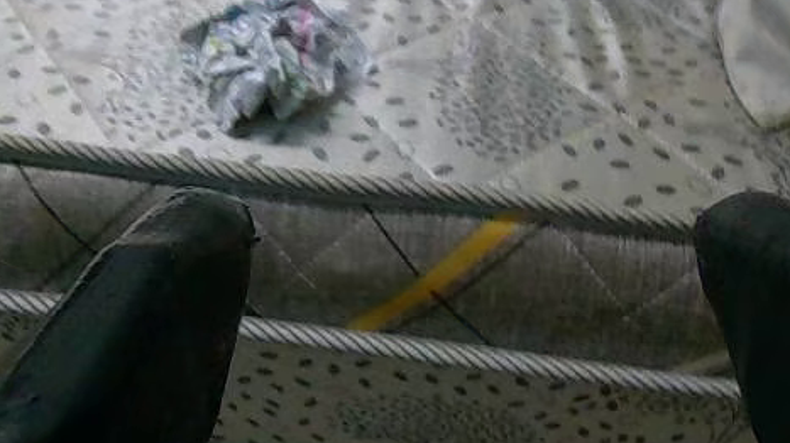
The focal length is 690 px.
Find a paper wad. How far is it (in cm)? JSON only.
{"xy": [271, 53], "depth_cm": 30.5}
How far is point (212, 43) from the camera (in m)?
0.325
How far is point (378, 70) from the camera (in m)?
0.347
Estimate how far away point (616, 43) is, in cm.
38.0
